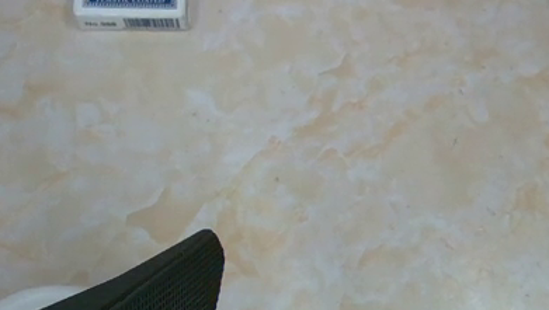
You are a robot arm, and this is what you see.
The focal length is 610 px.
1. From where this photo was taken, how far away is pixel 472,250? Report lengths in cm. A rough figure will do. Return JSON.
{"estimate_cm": 37}
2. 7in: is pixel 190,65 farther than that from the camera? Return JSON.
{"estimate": true}
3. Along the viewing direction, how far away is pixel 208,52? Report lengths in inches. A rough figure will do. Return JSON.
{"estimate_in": 16}
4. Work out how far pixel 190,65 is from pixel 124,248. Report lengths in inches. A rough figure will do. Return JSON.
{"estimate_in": 5}
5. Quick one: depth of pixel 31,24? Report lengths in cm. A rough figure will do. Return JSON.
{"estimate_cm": 41}
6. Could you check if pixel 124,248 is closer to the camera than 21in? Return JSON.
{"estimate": true}
